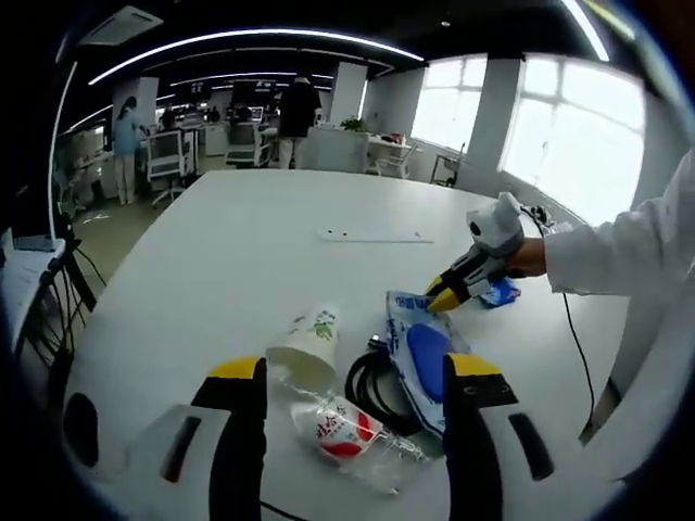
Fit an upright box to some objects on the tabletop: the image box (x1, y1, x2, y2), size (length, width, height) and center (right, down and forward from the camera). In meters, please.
- white paper cup: [266, 305, 340, 391], [0.089, 0.064, 0.065], [-0.032, 0.097, 0.231] m

